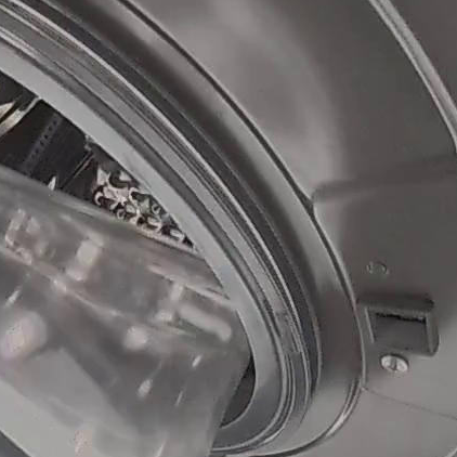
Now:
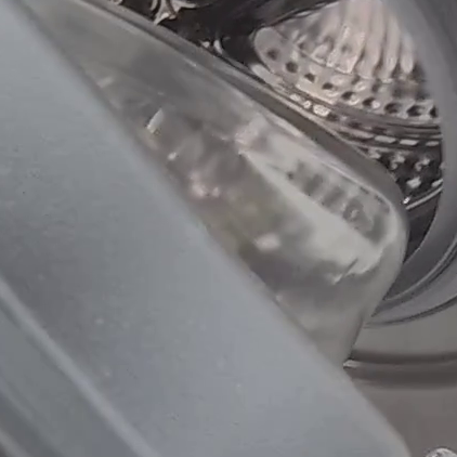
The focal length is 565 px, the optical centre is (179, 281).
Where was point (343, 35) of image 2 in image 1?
hidden
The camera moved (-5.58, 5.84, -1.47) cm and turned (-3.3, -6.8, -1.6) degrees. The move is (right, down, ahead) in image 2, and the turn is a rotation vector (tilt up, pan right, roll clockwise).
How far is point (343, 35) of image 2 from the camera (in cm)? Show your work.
Same point in image 1: hidden, so can't triangulate
Estimated depth ≈ 49.3 cm
